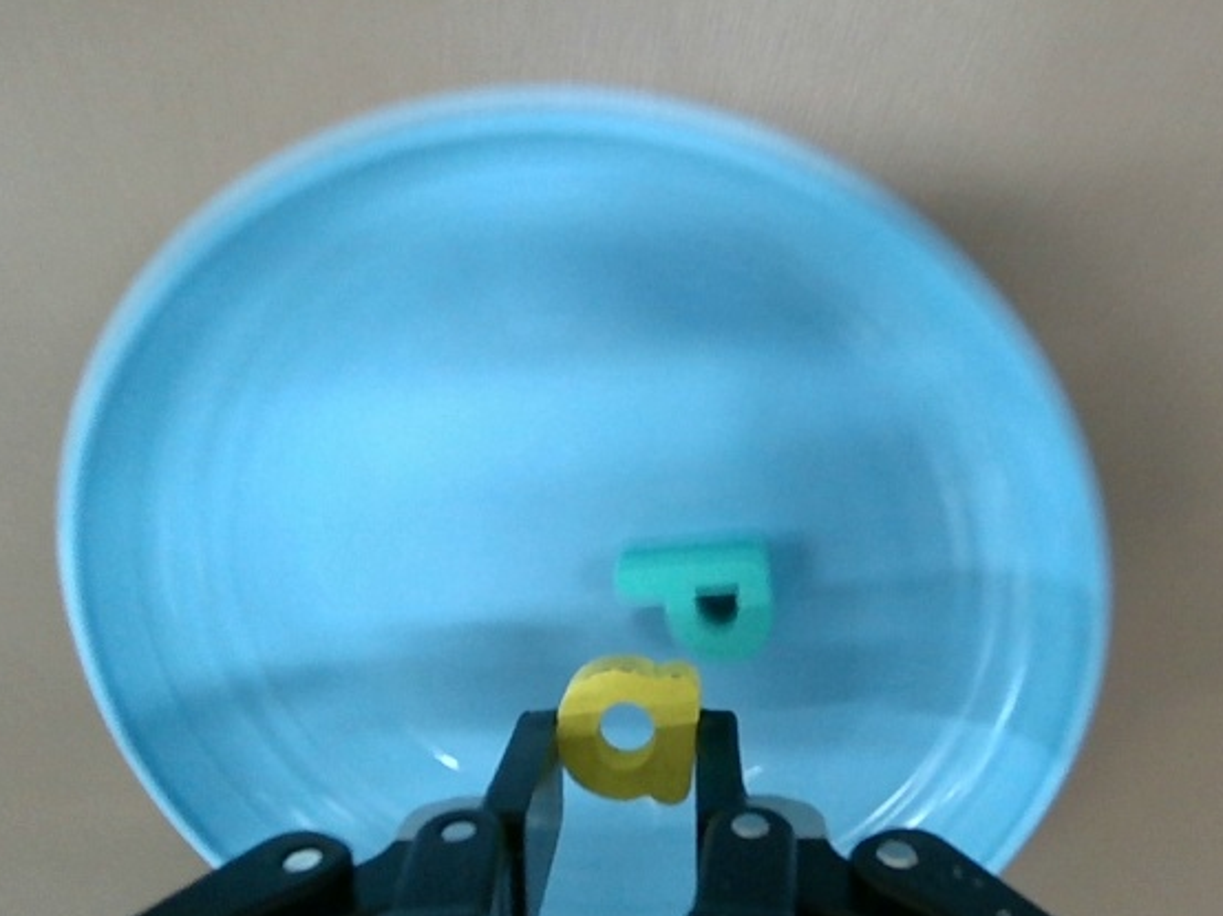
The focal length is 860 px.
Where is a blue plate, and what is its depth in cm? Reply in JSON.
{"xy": [296, 449], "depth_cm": 16.8}
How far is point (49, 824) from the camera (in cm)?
21.1
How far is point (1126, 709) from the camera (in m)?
0.187
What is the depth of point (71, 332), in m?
0.171
